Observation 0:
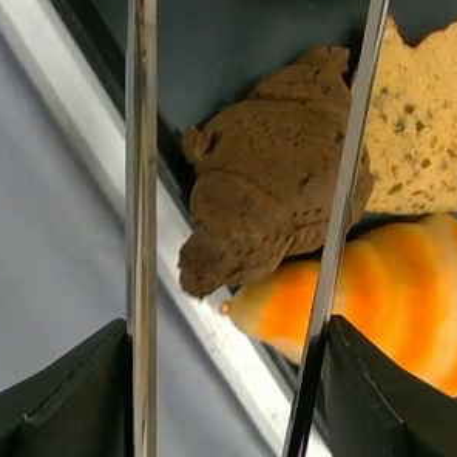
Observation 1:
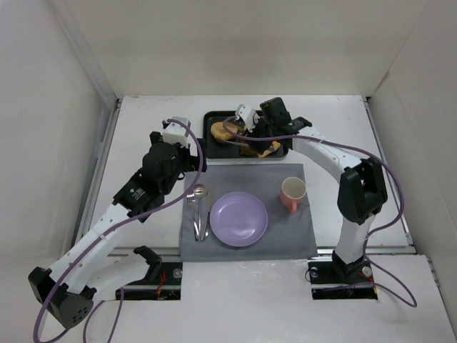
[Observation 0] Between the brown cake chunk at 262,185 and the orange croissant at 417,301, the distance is 7.8 centimetres.
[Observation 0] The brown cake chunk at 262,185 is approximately 5.7 centimetres in width.
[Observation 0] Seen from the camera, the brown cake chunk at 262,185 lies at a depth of 21.9 centimetres.
